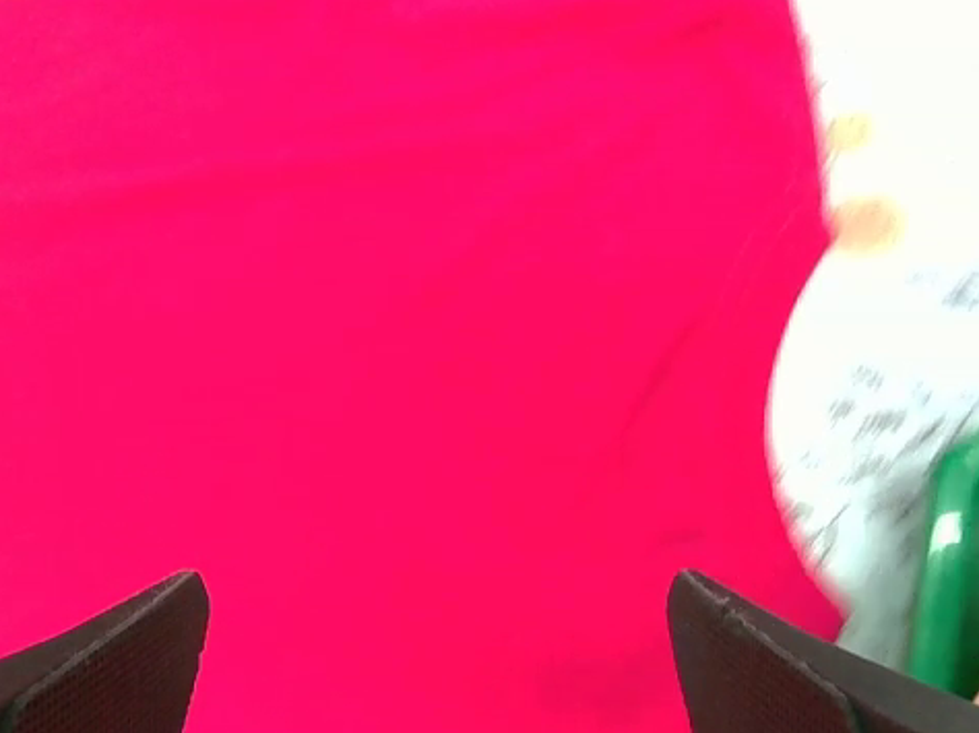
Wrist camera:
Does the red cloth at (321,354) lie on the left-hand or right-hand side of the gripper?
Easy: left.

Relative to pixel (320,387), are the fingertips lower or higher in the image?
In the image, the fingertips appear lower than pixel (320,387).

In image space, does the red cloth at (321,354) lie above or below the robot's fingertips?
In the photo, the red cloth at (321,354) is above the robot's fingertips.

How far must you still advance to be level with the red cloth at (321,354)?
7.6 in or so.

